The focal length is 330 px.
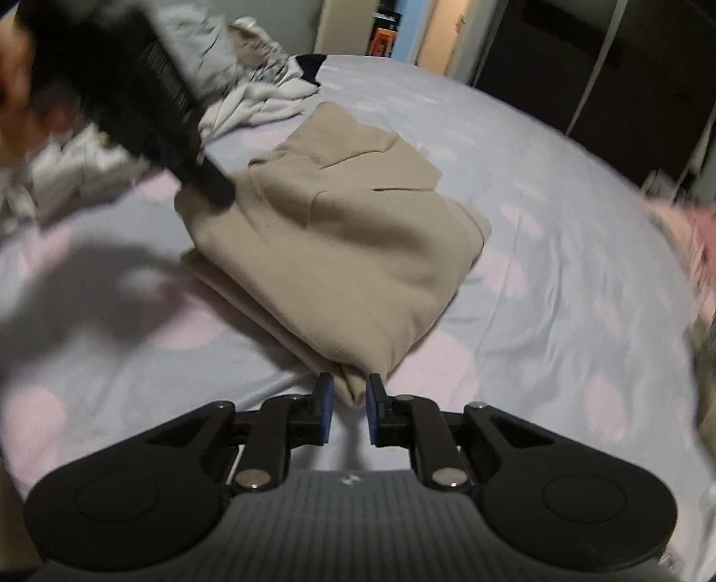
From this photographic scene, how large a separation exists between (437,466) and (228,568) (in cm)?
4.4

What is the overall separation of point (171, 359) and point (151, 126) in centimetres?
12.9

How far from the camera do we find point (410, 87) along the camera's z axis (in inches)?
31.47

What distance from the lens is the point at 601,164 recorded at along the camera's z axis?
942 millimetres

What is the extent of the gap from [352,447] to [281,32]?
73.52 inches

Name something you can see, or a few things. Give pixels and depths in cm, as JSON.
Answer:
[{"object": "sheet", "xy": [537, 224], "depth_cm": 38.7}]

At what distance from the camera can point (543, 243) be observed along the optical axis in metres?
0.35

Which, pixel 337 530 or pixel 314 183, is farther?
pixel 314 183

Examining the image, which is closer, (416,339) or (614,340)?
(416,339)

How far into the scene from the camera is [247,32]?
38.8 centimetres

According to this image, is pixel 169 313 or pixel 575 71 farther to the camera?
pixel 575 71

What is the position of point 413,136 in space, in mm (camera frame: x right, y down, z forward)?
(94, -269, 493)

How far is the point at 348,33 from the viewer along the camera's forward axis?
147.1 centimetres

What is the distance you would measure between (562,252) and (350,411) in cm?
34.1

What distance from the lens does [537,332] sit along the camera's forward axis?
250 millimetres

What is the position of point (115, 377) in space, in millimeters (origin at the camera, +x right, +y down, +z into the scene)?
(-140, 44, 155)

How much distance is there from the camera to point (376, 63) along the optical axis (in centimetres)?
102.9

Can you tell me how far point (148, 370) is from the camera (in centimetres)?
16.5
